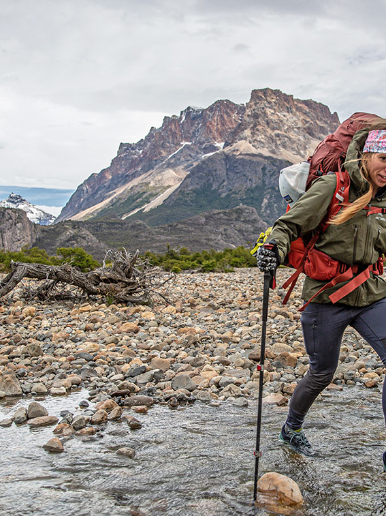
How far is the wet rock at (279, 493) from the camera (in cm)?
334.2
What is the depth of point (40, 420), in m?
4.961
